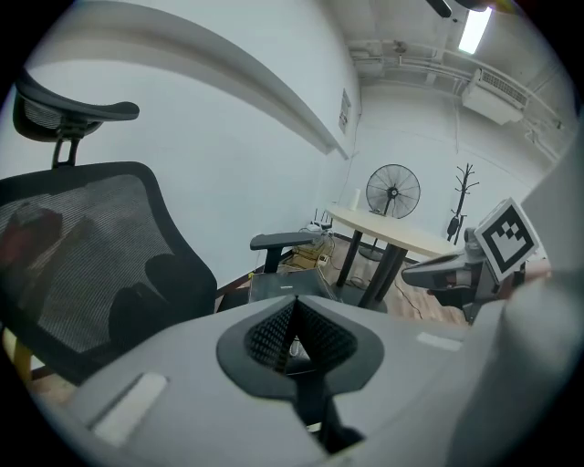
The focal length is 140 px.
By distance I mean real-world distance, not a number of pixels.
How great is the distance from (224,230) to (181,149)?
0.510m

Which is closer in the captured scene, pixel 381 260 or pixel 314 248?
pixel 381 260

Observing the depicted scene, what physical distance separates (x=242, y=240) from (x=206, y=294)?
60.9cm

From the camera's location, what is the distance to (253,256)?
1.121m

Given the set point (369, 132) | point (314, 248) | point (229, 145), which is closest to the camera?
point (229, 145)

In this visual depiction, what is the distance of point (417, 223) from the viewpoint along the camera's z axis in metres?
1.772

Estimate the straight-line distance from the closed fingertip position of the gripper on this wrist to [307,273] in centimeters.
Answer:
34.6

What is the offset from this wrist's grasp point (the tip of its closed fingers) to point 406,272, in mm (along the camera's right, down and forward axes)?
(173, 11, 72)

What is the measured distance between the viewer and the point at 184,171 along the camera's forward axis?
49.8 centimetres

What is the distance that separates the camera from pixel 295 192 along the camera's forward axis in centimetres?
134.2

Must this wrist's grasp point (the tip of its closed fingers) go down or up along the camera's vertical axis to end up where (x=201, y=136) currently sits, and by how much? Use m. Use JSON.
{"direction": "up", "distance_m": 0.504}

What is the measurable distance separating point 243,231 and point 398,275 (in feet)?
6.479

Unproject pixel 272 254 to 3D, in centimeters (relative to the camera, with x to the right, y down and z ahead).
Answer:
(-8.7, 8.6, 54.2)

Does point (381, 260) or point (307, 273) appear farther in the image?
point (381, 260)

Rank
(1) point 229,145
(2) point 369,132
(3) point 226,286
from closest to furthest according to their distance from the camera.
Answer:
(1) point 229,145 < (3) point 226,286 < (2) point 369,132

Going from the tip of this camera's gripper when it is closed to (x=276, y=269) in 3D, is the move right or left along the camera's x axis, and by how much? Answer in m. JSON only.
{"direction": "left", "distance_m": 0.085}

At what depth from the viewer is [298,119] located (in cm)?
98.5

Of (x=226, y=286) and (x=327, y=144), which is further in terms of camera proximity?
(x=327, y=144)

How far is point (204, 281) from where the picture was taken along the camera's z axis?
39.2cm

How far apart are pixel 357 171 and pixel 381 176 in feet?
1.619

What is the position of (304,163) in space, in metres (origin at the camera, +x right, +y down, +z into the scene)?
(0.103, -0.700, 1.305)

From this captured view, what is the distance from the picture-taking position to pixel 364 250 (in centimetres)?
215.9

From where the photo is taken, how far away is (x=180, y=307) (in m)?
0.265

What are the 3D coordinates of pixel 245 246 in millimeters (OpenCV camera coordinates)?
(-367, 107, 1013)

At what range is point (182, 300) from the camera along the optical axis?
11.21 inches

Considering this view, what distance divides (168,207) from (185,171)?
180mm

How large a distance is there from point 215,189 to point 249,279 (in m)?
0.807
